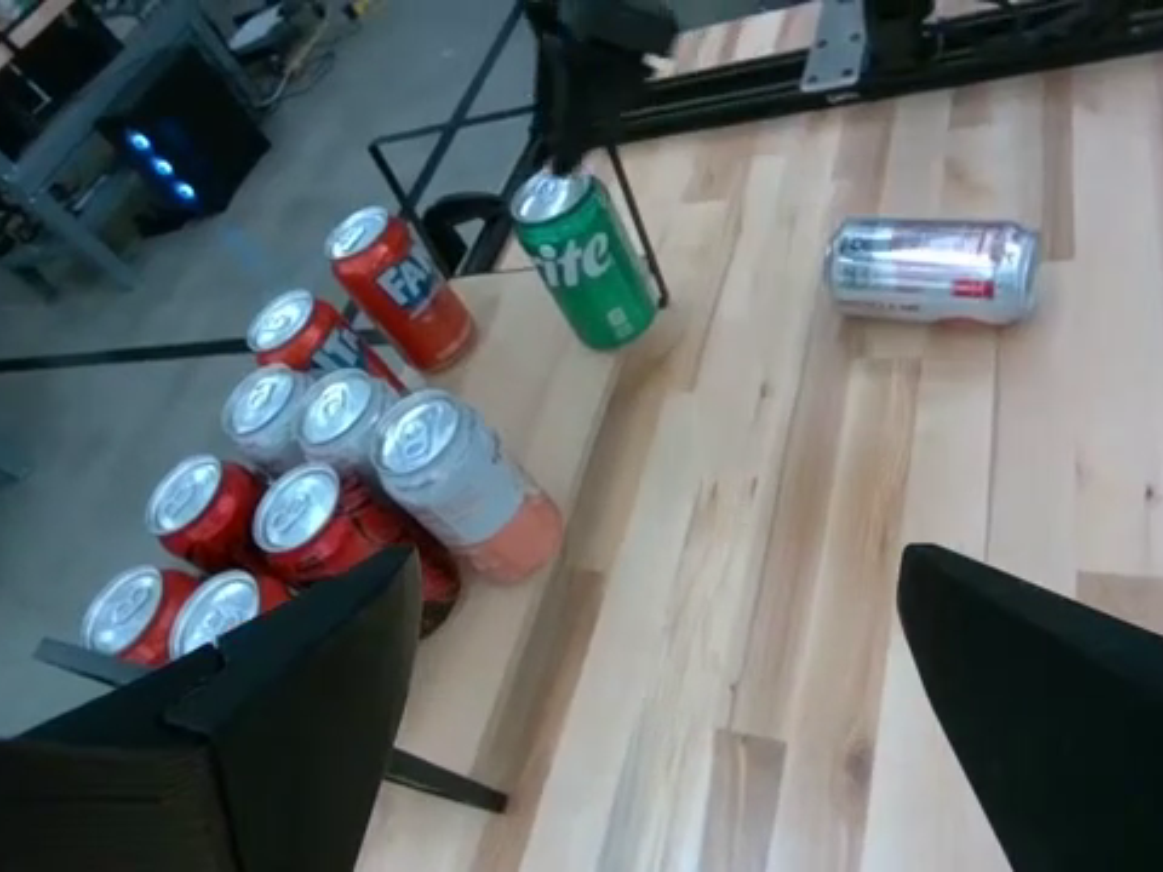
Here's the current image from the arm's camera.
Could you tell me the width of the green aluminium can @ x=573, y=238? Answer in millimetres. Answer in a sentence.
The span of the green aluminium can @ x=573, y=238 from edge to edge is 63 mm.
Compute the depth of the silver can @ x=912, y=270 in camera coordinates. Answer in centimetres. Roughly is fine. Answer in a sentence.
The camera is separated from the silver can @ x=912, y=270 by 50 cm.
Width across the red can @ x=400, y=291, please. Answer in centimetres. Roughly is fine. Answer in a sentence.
The true width of the red can @ x=400, y=291 is 6 cm.
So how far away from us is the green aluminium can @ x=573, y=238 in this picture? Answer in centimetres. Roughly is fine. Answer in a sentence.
From the lens, the green aluminium can @ x=573, y=238 is about 50 cm away.
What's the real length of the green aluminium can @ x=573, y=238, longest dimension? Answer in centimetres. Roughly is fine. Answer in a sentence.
From one end to the other, the green aluminium can @ x=573, y=238 is roughly 13 cm.
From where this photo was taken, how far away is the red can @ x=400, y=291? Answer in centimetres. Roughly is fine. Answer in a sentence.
The depth of the red can @ x=400, y=291 is 57 cm.
